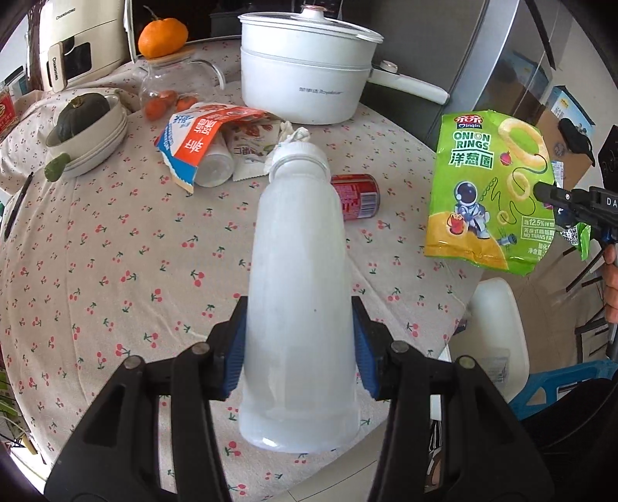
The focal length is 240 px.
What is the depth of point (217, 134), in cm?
25.2
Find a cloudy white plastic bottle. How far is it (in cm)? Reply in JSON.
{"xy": [299, 293], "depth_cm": 8.9}
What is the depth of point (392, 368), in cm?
6.9
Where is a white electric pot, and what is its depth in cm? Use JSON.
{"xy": [304, 77], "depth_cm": 26.9}
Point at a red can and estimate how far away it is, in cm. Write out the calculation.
Location: (357, 195)
Edge pixels: (353, 174), (360, 218)
Apparent size = sqrt((360 - 353)^2 + (218 - 174)^2) = 45 px
Real size: about 4.6 cm
Depth = focal length * real size / apparent size = 240 * 4.6 / 45 = 24.5 cm
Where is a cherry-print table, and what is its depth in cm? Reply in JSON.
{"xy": [115, 239], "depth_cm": 20.7}
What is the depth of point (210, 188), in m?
0.266
